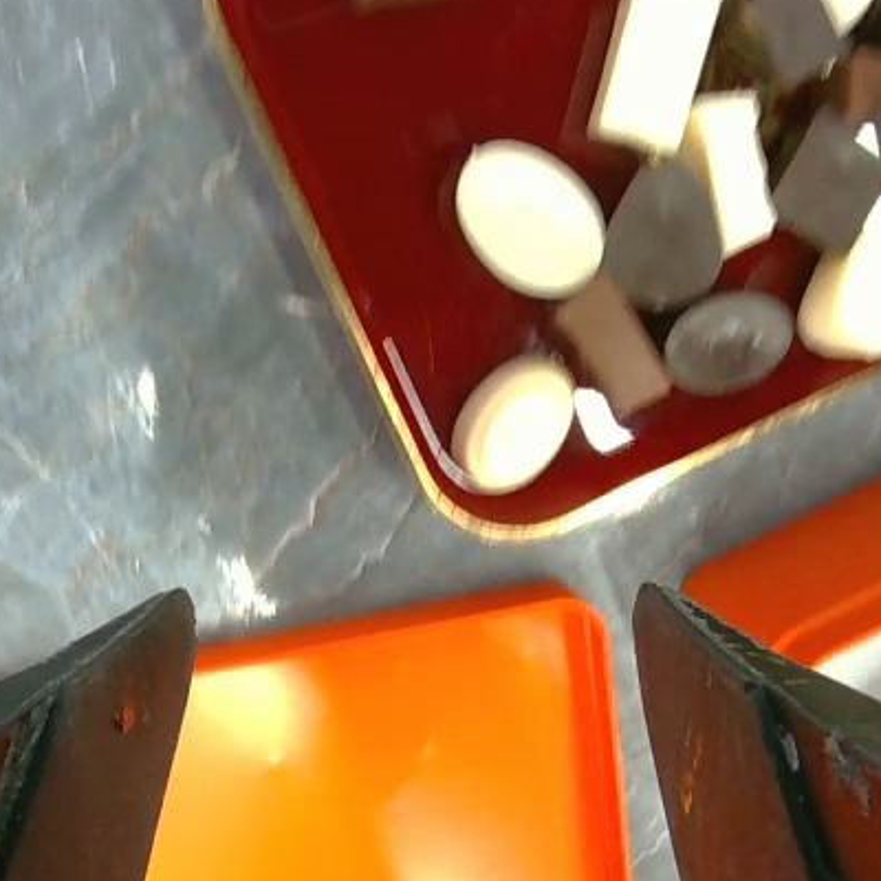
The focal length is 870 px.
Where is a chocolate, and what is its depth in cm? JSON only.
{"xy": [529, 216], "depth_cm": 20.7}
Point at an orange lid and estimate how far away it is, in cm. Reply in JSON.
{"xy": [366, 827], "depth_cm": 26.6}
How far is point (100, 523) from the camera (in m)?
0.23
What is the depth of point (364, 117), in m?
0.21
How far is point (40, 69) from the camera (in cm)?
19.9
